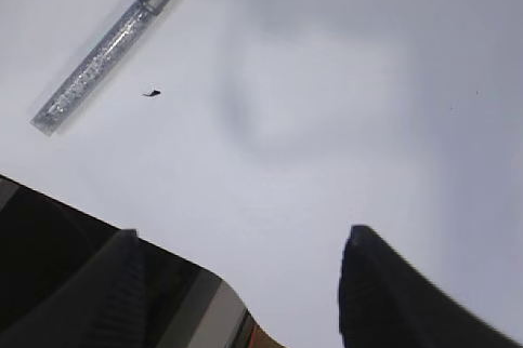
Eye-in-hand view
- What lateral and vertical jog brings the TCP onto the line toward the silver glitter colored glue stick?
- 5.8 centimeters left, then 0.3 centimeters up.
